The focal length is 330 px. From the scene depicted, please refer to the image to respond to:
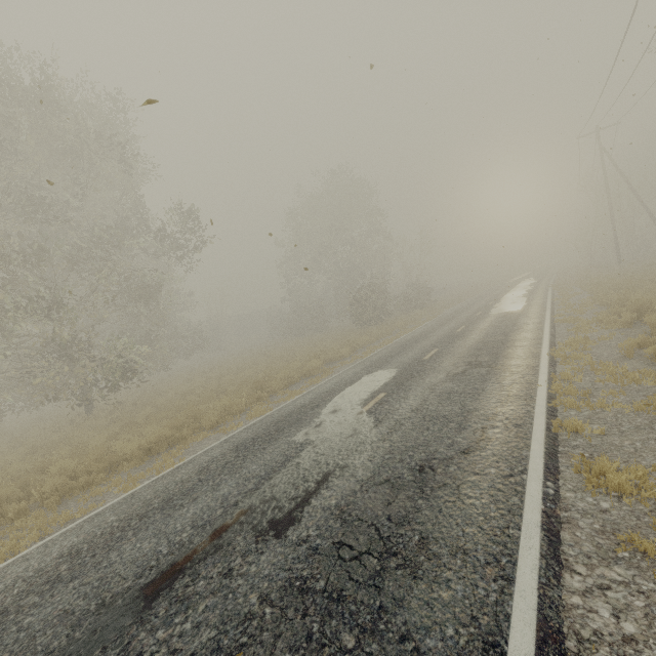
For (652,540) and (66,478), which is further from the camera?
(66,478)

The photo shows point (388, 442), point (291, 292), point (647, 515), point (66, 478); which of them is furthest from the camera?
point (291, 292)

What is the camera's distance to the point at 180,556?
422cm

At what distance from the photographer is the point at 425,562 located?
3.31m

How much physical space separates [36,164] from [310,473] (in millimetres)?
15719

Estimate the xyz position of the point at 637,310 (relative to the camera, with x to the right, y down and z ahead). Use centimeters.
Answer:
(1022, -59, 1084)

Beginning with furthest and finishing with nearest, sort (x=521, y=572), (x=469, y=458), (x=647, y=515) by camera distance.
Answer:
(x=469, y=458)
(x=647, y=515)
(x=521, y=572)

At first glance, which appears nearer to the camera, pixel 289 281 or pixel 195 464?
pixel 195 464

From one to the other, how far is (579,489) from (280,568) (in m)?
3.69

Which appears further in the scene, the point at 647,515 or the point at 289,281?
the point at 289,281

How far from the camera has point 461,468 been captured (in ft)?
15.5

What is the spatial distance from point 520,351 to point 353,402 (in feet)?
18.2

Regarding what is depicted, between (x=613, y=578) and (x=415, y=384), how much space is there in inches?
243

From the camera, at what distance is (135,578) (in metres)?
4.01

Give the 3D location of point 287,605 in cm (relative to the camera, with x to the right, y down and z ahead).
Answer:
(-39, 266, 315)

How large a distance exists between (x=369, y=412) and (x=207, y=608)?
5010 mm

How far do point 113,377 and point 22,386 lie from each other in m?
7.42

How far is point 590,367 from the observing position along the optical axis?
25.3 ft

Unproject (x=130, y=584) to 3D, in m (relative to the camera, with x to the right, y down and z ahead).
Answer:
(-2.36, 3.07, 3.93)

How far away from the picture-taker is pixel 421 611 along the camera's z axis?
2828 mm

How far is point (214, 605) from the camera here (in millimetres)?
3338

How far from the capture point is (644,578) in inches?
112
